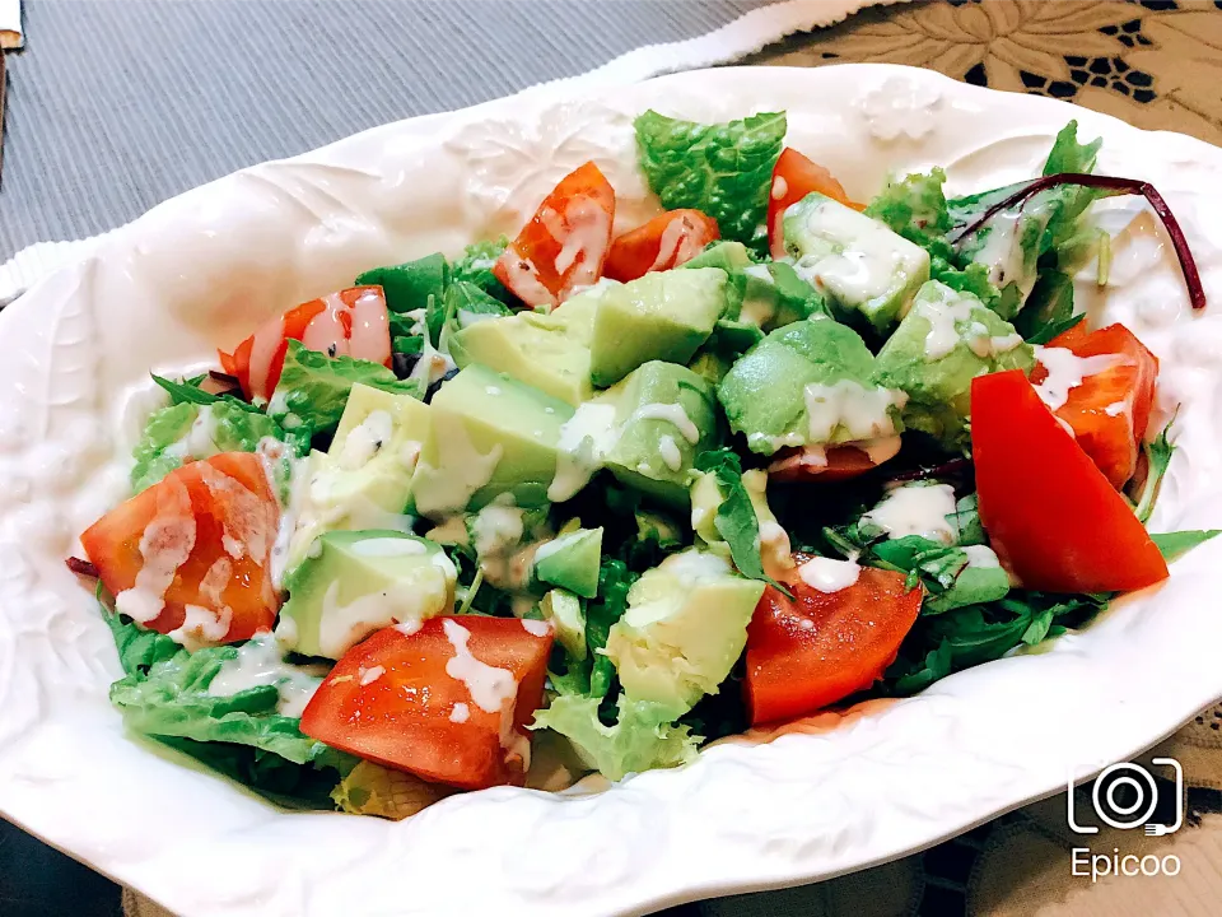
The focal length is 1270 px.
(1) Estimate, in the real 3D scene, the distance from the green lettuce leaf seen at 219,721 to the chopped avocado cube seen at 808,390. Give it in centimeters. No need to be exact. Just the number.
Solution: 14
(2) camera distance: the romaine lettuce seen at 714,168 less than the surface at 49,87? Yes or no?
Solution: Yes
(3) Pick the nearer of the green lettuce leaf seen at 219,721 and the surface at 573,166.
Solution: green lettuce leaf seen at 219,721
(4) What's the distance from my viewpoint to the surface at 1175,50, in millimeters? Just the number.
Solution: 446
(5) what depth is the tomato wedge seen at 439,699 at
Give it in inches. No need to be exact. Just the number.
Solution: 10
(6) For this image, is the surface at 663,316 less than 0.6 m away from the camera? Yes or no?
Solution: Yes
